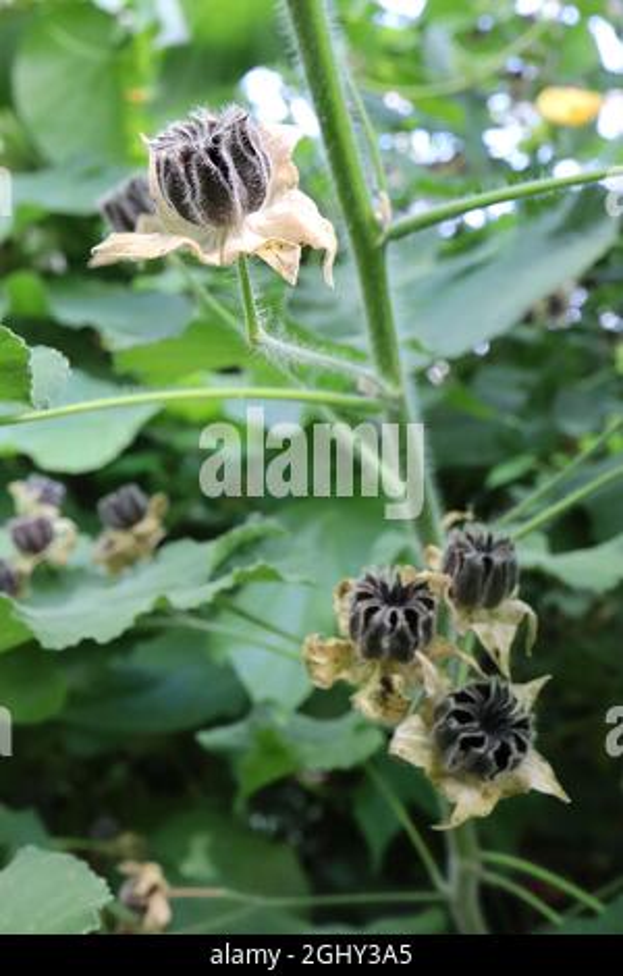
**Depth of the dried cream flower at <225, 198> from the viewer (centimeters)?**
30.5 centimeters

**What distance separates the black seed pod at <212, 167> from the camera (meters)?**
0.305 meters

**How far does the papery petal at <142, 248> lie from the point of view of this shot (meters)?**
0.308 meters

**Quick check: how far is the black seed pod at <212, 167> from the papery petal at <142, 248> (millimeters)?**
16 millimeters

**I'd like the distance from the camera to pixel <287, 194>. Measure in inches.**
12.2 inches

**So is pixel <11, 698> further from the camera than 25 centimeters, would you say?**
yes

